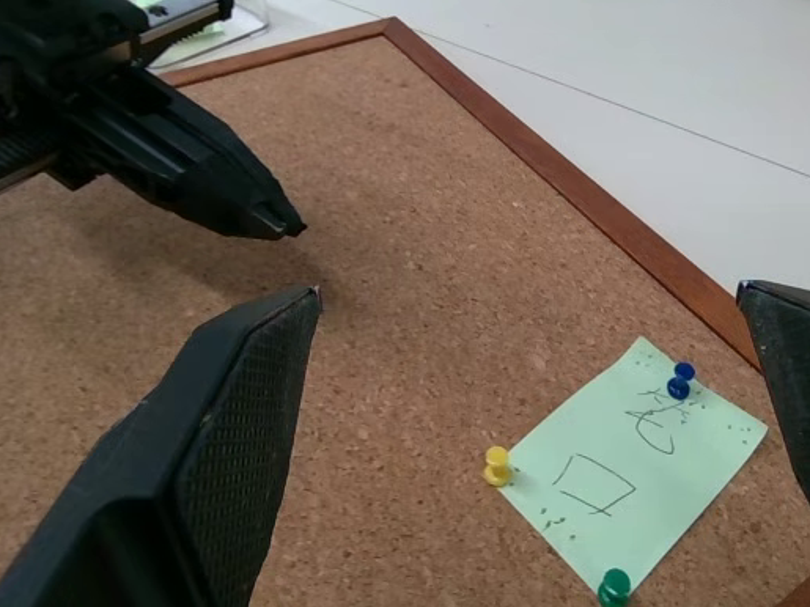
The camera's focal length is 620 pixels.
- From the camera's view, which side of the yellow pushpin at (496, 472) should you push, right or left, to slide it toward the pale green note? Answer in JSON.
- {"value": "left"}
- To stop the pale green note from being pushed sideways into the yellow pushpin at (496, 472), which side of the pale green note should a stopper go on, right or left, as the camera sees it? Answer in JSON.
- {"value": "left"}
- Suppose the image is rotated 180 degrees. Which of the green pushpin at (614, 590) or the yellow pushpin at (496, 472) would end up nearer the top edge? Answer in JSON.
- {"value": "the green pushpin"}
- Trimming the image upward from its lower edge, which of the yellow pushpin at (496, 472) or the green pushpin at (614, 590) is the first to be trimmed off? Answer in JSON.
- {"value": "the green pushpin"}
